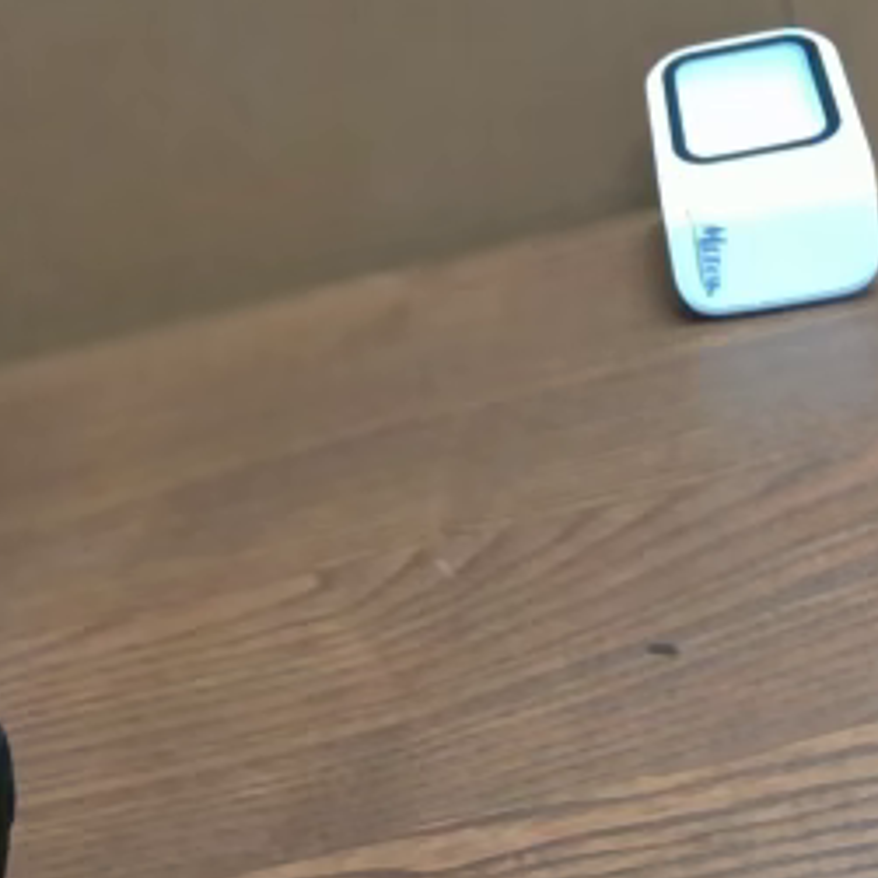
Prompt: Which vertical rule-of-thirds line is the white box scanner farther from: right or left?
Response: left

Prompt: After a pan to centre the white box scanner that goes twice as far as needed, on which side of centre does the white box scanner end up, left or right?
Response: left

